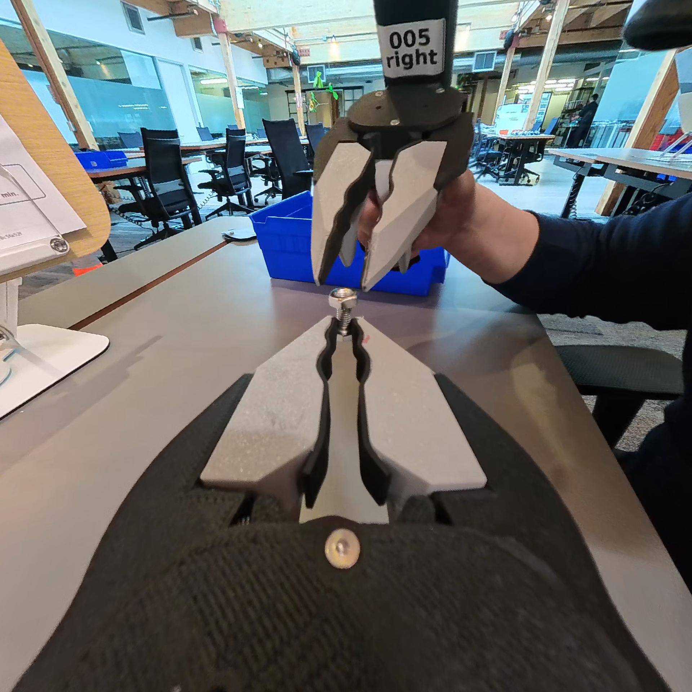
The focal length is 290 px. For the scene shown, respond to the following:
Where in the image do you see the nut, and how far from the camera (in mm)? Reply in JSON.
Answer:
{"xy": [342, 298], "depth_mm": 140}

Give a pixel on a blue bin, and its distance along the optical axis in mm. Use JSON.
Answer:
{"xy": [288, 239], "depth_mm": 435}

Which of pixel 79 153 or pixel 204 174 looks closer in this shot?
pixel 79 153

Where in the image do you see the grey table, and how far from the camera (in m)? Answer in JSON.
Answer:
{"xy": [187, 337], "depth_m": 0.362}

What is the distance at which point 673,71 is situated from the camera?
2.720 metres

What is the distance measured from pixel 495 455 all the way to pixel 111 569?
3.15 inches

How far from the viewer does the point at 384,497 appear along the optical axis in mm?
74

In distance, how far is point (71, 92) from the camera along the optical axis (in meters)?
4.091

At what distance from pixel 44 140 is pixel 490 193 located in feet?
1.377

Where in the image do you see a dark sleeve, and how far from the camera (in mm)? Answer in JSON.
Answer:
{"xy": [599, 269], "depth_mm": 313}

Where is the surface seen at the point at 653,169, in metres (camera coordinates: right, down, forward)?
(1.803, -1.033, 1.704)

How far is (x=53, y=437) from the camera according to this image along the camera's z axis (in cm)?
24.6

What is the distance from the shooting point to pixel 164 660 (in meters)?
0.039

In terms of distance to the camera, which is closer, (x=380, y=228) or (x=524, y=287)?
(x=380, y=228)

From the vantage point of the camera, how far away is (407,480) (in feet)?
0.214

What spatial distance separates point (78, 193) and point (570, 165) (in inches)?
149.69

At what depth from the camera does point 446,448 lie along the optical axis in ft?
0.234

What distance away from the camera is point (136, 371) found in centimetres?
31.2

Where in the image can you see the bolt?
[342, 325]

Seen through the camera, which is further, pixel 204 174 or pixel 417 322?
pixel 204 174

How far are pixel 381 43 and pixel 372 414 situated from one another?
0.740 ft

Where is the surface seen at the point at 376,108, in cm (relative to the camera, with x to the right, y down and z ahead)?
(2.0, -15.5, 19.0)
